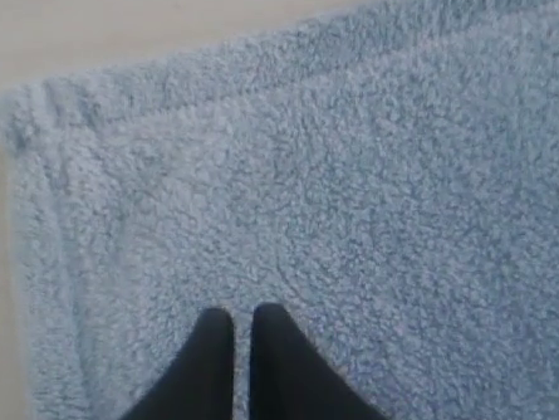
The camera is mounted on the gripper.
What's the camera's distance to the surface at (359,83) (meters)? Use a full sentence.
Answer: The surface at (359,83) appears at a camera distance of 0.188 m.
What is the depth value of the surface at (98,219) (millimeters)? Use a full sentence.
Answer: Along the camera's viewing axis, the surface at (98,219) is 182 mm out.
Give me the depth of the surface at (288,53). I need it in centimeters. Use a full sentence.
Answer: Relative to the camera, the surface at (288,53) sits at a depth of 19.1 cm.
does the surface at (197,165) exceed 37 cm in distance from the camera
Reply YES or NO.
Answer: NO.
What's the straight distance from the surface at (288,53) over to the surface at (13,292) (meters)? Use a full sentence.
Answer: The surface at (288,53) and the surface at (13,292) are 0.109 m apart.
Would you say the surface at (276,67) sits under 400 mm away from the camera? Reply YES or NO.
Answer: YES.
